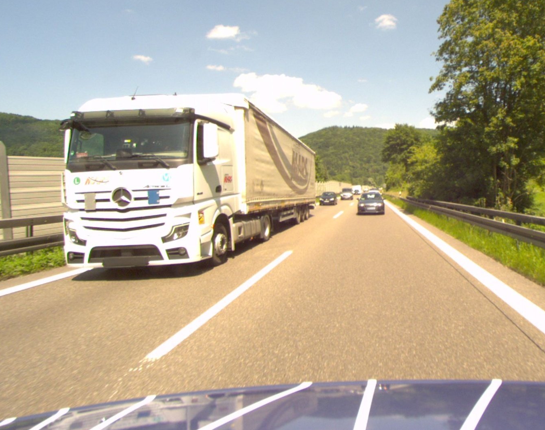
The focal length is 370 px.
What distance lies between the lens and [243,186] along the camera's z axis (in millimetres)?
9987

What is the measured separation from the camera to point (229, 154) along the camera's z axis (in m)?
9.13

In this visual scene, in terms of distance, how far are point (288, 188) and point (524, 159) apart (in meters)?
12.7

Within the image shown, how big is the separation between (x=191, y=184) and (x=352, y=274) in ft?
11.4

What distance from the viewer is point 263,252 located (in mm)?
10798

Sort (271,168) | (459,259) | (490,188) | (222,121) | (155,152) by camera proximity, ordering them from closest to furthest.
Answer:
(459,259) → (222,121) → (155,152) → (271,168) → (490,188)

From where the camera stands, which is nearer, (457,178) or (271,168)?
(271,168)

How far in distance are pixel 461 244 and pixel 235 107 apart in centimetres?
715

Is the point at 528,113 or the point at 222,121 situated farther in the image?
the point at 528,113

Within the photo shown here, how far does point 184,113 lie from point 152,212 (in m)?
1.96

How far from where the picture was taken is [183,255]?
7.32m

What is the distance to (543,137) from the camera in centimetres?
1477

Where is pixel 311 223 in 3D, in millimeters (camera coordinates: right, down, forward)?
(2103, 435, 18921)

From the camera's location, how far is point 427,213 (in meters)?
17.8

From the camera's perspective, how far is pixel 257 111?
36.1 feet

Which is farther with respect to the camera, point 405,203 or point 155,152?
point 405,203

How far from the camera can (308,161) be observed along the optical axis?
20.1 meters

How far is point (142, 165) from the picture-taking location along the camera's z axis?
749 cm

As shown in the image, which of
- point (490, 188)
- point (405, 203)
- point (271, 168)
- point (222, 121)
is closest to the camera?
point (222, 121)

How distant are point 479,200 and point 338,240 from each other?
36.4ft

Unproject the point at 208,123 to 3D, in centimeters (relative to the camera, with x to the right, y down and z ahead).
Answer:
(-121, -190, 818)

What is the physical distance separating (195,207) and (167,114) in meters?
1.81

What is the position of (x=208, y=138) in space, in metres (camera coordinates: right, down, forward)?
(-1.13, -1.50, 7.70)
